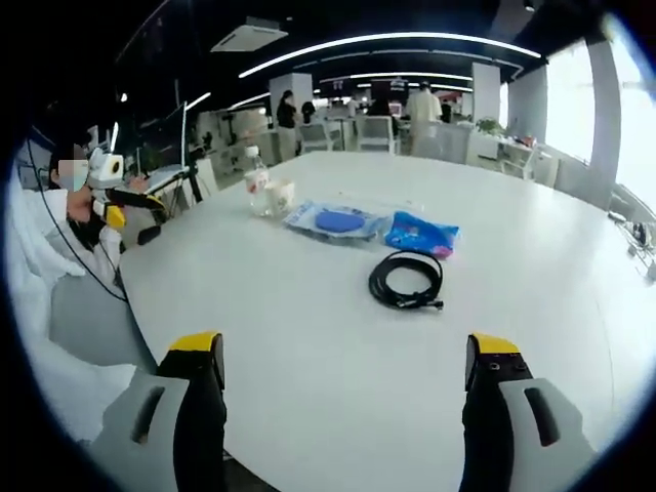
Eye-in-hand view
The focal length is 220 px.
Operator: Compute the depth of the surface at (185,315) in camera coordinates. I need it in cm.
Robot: About 26.9 cm from the camera.
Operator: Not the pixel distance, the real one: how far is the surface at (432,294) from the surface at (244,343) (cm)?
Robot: About 25.6 cm.
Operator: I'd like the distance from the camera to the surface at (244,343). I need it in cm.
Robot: I'd estimate 23.5 cm.
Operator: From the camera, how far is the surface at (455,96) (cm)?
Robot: It's 424.6 cm away.
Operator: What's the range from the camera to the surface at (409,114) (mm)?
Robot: It's 2412 mm away.
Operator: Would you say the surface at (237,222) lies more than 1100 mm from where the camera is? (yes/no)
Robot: no
